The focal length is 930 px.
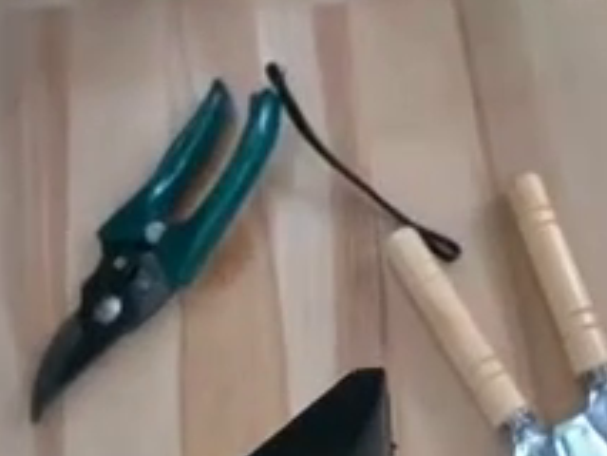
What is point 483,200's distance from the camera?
40.3 cm

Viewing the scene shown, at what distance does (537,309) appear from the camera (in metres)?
0.378

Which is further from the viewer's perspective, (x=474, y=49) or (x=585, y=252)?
(x=474, y=49)

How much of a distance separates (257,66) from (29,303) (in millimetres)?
147

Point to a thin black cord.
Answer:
[354, 180]

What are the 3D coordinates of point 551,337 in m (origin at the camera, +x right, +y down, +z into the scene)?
(0.103, 0.045, 0.371)

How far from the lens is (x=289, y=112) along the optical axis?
0.428m

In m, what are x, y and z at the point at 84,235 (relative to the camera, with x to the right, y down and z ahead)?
(-0.090, 0.003, 0.414)

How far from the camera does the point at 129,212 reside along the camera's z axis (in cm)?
40.3

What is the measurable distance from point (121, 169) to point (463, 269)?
15.7cm

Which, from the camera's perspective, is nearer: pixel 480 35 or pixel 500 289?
pixel 500 289

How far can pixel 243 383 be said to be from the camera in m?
0.375

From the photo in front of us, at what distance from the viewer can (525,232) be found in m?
0.387

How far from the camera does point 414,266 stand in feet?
1.254

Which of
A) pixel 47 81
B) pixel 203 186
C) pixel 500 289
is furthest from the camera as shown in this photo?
pixel 47 81

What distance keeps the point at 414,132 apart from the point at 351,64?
48mm

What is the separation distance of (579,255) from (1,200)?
249 millimetres

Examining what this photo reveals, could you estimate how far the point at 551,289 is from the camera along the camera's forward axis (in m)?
0.371
